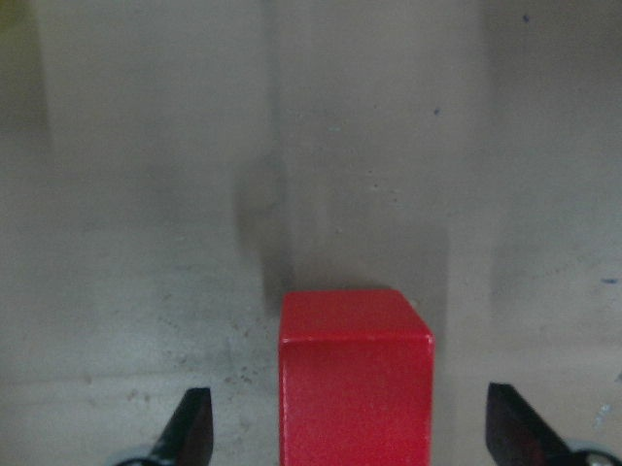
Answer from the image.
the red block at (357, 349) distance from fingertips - 32 mm
